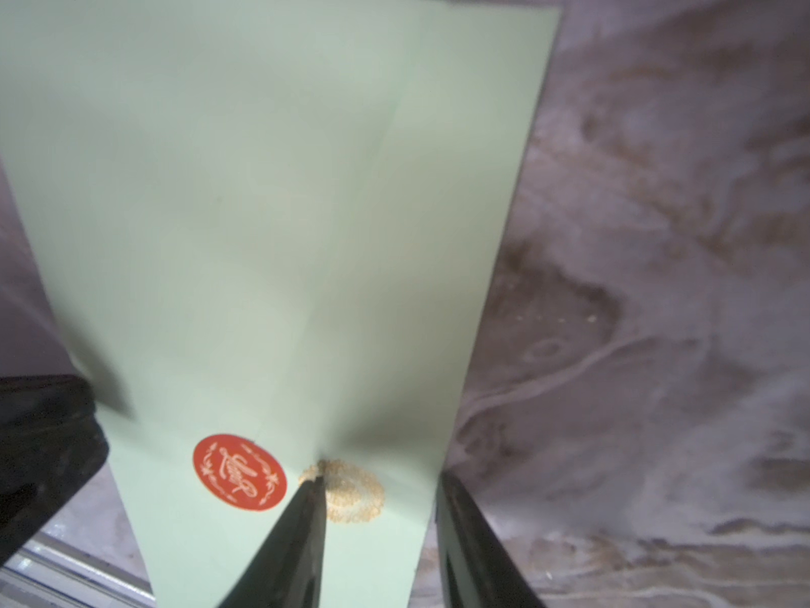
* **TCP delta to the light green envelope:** Left: 2.4 cm, up: 8.1 cm and forward: 0.8 cm
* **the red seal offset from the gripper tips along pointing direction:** 1.0 cm
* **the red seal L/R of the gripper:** Left
